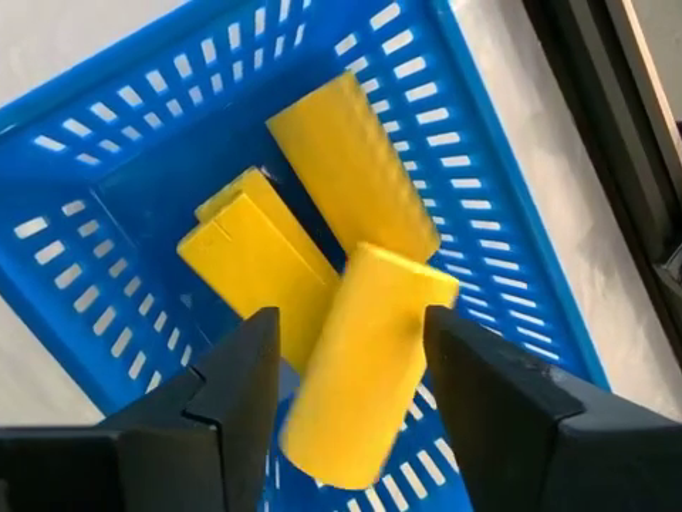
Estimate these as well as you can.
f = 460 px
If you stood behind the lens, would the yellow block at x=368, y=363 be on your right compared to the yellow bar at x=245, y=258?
yes
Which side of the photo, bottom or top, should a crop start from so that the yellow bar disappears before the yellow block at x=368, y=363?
top
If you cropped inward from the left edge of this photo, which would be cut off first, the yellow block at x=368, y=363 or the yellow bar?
the yellow bar
